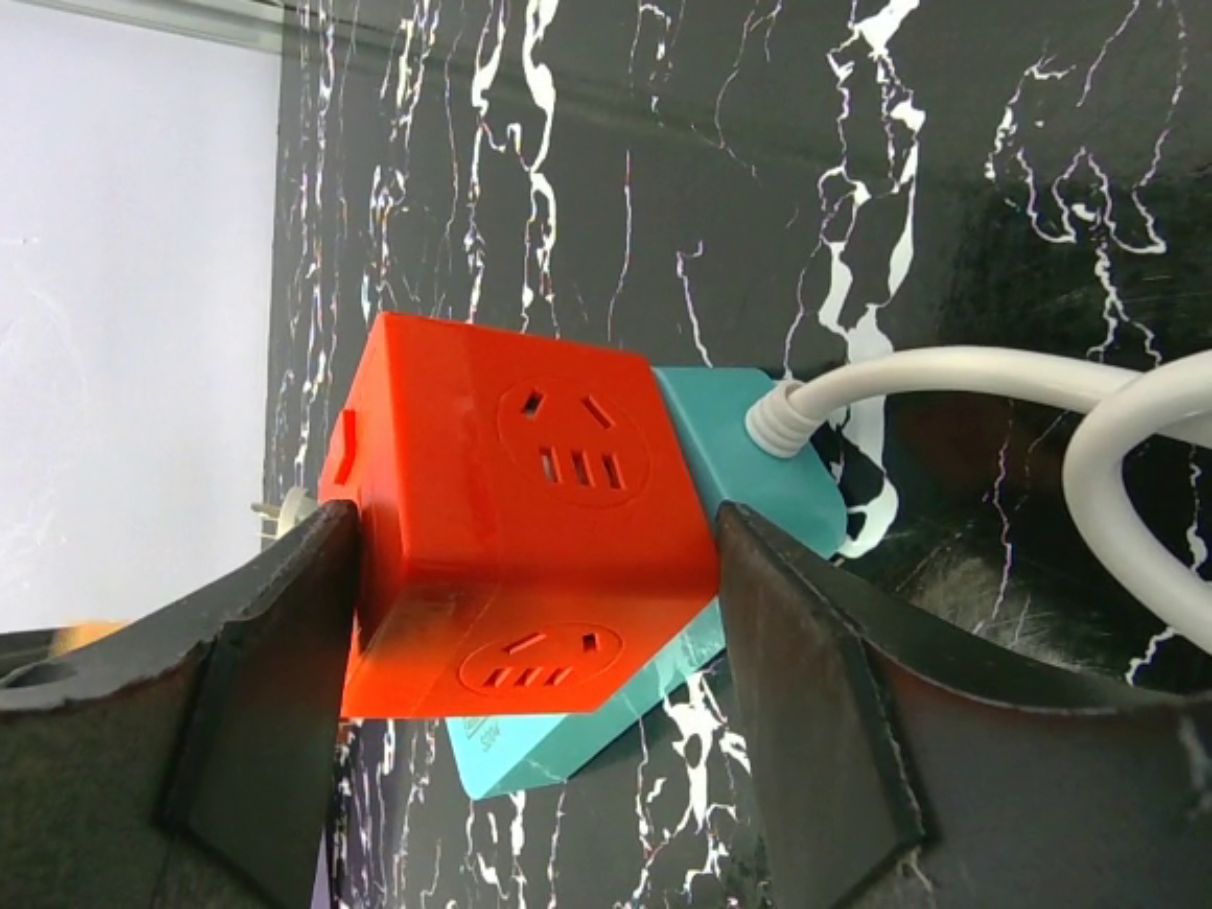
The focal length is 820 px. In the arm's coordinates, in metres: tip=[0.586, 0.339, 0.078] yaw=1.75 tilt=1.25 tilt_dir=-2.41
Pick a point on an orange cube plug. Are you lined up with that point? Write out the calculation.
Orange cube plug: pixel (540, 548)
Going straight down, the gripper lands at: (792, 511)
Gap right in the image ≈ 0.015 m, after correcting for the viewing angle (in raw pixels, the point is left of the landing spot)
Gap up in the image ≈ -0.003 m
Image right, in the arm's axes = (cos(yaw), sin(yaw)) = (cos(1.75), sin(1.75)) = (-0.178, 0.984)
Image up, in the arm's axes = (-sin(yaw), cos(yaw)) = (-0.984, -0.178)
Move = gap right × image right + gap up × image up = 0.015 × (-0.178, 0.984) + (-0.003) × (-0.984, -0.178) = (0.000, 0.015) m
New position = tip + move = (0.586, 0.339) + (0.000, 0.015) = (0.586, 0.354) m
Distance to move = √(0.000² + 0.015²) = 0.015 m
Lined up (within 0.02 m)? 0.015 < 0.02, so yes
